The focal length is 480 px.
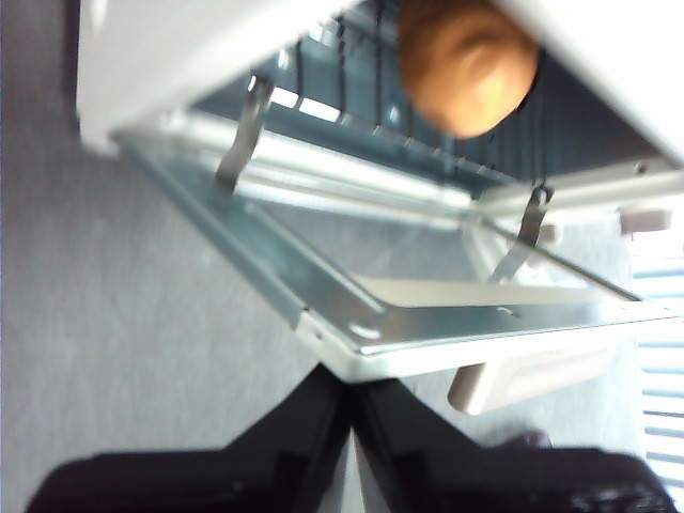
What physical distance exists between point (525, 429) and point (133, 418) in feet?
1.349

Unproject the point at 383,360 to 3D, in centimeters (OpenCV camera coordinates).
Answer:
(0.7, 2.1, 10.0)

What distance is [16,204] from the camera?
0.685 feet

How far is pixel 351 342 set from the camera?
9.8 centimetres

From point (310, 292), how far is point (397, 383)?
29 millimetres

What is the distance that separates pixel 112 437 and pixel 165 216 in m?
0.110

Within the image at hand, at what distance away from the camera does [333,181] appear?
293 mm

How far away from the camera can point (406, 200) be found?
341 millimetres

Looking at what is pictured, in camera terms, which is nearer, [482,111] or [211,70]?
[211,70]

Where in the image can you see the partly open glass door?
[428, 290]

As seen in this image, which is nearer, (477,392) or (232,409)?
(477,392)

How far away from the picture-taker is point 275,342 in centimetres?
29.6

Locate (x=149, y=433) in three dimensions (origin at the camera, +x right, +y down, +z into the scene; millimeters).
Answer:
(-99, 86, 239)

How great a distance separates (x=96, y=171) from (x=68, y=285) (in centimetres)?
5.6

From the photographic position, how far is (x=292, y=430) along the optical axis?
84mm

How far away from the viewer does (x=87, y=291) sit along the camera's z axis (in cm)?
22.5

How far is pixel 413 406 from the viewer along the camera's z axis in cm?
9.2

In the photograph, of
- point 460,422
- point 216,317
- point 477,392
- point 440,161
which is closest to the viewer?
point 477,392
